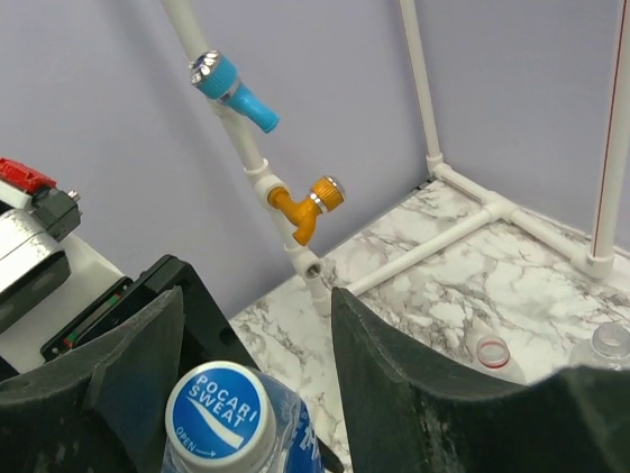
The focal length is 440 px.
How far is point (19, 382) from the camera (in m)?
0.08
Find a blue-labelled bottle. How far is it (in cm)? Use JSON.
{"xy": [242, 446], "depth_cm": 11.3}
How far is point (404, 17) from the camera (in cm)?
73.4
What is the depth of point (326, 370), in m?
0.70
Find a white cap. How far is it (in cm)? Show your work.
Position in the image: (219, 411)
Opposite edges: (169, 442), (270, 405)
Size in pixels = √((270 - 169)² + (442 - 405)²) = 108 px
Real size ≈ 2.8 cm
Depth = focal length × real size / size in pixels = 440 × 2.8 / 108 = 11.4 cm
